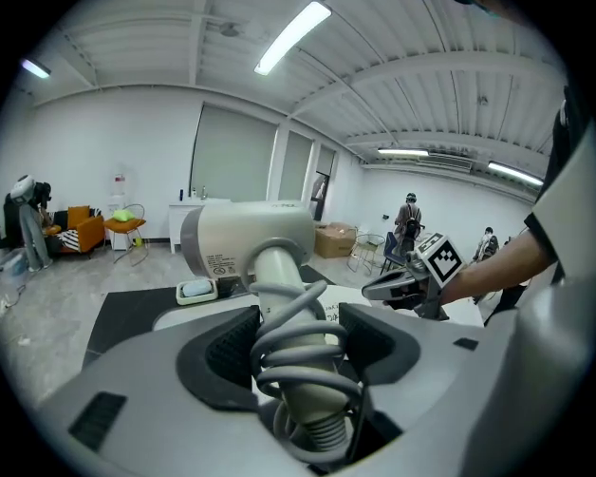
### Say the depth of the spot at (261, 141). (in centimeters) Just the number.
254

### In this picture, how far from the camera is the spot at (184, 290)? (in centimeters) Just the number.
33

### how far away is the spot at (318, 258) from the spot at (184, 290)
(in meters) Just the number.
2.49

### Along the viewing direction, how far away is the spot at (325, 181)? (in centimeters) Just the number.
398

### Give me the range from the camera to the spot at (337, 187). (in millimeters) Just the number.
3964

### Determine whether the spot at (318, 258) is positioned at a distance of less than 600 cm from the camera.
Yes

